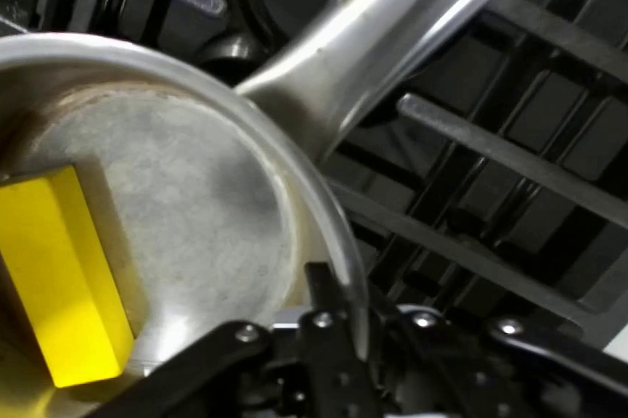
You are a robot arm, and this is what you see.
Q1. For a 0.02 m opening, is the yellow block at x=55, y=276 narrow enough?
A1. Nope

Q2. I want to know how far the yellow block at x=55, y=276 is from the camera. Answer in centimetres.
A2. Looks like 20.4 cm.

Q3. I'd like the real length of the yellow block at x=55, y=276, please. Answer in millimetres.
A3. Best guess, 84 mm.

